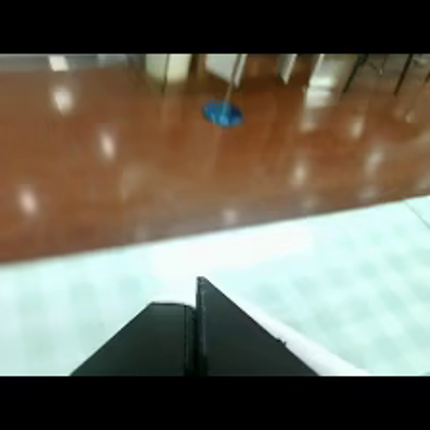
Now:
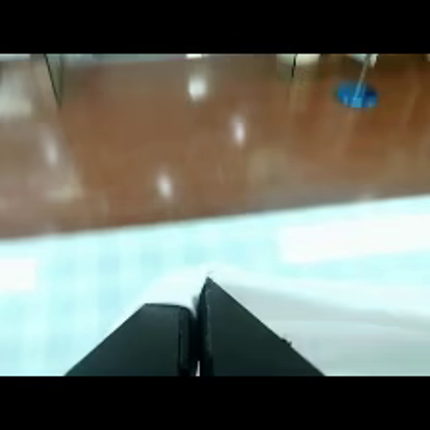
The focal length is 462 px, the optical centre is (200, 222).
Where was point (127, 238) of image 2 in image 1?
out of view
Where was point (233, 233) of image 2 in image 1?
[117, 270]
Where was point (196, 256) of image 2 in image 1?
[77, 300]
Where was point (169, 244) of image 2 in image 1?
[43, 289]
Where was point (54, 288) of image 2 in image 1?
out of view
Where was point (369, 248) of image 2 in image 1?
[259, 279]
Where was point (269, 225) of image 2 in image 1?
[156, 259]
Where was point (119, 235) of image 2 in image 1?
out of view
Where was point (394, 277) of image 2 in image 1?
[285, 307]
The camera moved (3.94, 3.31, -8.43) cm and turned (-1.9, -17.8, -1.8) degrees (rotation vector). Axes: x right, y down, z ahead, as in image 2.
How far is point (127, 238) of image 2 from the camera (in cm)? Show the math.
Same point in image 1: out of view, so can't triangulate
Depth by eye ≈ 83.9 cm
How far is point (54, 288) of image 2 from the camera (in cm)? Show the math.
Same point in image 1: out of view, so can't triangulate
Depth by eye ≈ 76.9 cm
